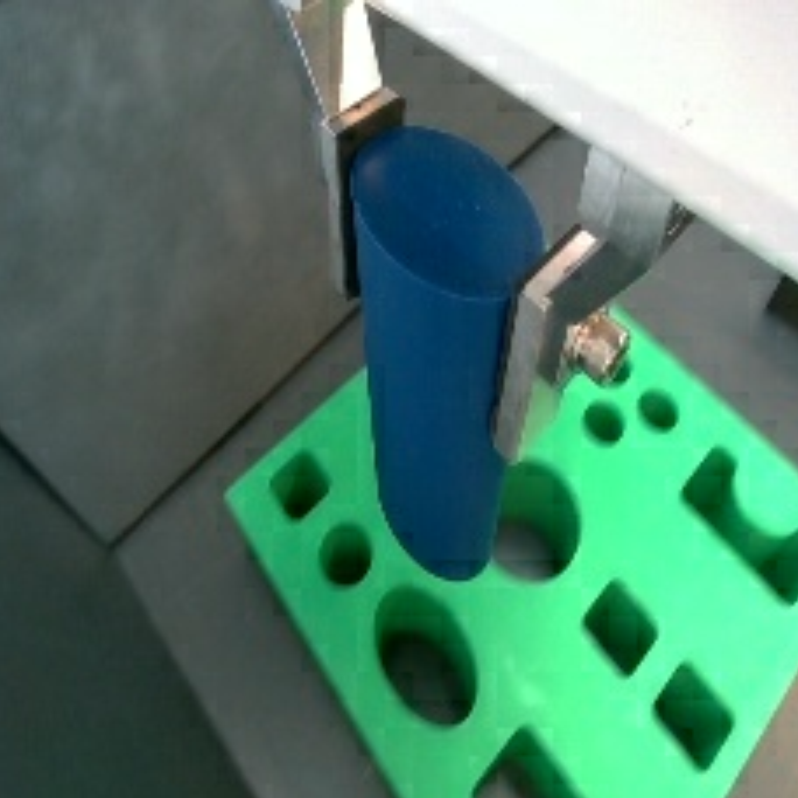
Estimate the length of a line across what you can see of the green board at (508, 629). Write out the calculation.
Physical size ≈ 22.9 cm
Edge pixels: (379, 759), (728, 410)
Size in pixels = √((728 - 379)² + (759 - 410)²) = 494 px
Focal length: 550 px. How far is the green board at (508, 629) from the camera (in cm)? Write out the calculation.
Distance = focal length · physical size / size in pixels = 550 · 22.9 / 494 = 25.5 cm
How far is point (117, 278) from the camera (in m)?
0.318
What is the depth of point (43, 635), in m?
0.220
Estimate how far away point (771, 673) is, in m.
0.239
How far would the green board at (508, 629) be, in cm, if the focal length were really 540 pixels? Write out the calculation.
Distance = focal length · physical size / size in pixels = 540 · 22.9 / 494 = 25.0 cm
